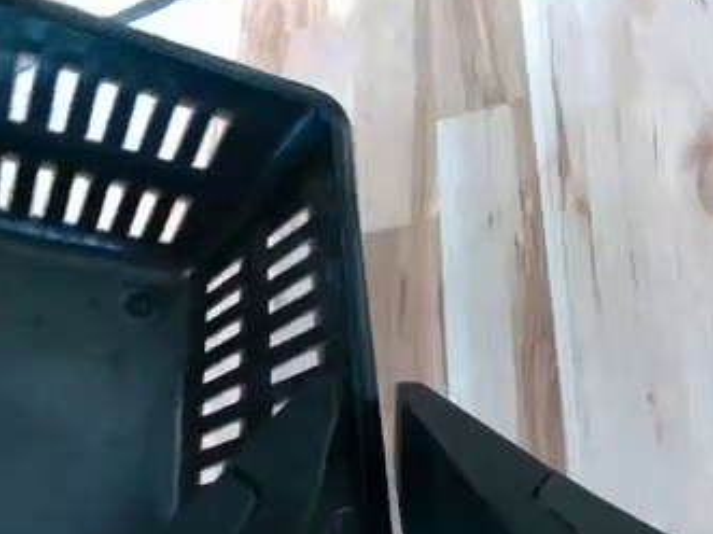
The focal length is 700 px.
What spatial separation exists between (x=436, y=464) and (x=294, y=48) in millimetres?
354

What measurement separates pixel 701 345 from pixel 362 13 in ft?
0.797

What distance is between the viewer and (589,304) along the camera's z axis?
0.904 feet

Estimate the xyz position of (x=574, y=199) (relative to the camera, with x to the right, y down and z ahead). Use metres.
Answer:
(0.089, -0.028, 0.293)

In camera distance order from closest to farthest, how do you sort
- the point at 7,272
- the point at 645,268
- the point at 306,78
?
the point at 7,272 < the point at 645,268 < the point at 306,78

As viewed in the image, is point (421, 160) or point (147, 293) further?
point (421, 160)

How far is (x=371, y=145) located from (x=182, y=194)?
0.186m

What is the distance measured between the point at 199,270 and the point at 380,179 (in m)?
0.159

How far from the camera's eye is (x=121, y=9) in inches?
19.71

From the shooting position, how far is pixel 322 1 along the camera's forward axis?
404 millimetres

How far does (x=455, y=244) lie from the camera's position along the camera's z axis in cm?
31.1

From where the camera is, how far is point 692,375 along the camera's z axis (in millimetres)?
251

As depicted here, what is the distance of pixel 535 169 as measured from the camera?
0.306 metres

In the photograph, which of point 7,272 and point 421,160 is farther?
point 421,160

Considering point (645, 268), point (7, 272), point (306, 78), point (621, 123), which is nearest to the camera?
point (7, 272)

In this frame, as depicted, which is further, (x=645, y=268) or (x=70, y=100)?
(x=645, y=268)

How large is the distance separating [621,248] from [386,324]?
10.1cm

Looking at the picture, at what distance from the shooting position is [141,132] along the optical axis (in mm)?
161

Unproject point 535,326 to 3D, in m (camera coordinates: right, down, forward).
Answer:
(0.071, 0.024, 0.282)

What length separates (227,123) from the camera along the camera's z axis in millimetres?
161

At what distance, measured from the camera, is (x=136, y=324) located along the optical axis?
7.42 inches

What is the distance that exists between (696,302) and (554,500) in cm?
21.6

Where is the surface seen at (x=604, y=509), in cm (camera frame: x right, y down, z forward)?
(2.4, 2.3, 6.7)
